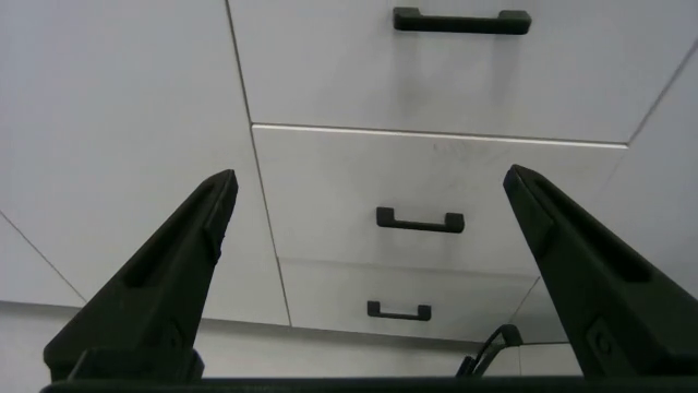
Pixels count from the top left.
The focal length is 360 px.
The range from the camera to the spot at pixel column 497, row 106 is 31.0 cm.
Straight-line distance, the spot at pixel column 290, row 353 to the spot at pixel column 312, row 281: 22.3 cm.
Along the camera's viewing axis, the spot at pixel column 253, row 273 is 49.8 cm out.
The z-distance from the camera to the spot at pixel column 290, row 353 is 64.3 cm.
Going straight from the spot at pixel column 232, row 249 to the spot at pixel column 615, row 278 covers 44.1 cm.
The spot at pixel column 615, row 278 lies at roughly 7.9 cm from the camera.
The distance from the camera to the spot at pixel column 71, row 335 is 6.7 cm.
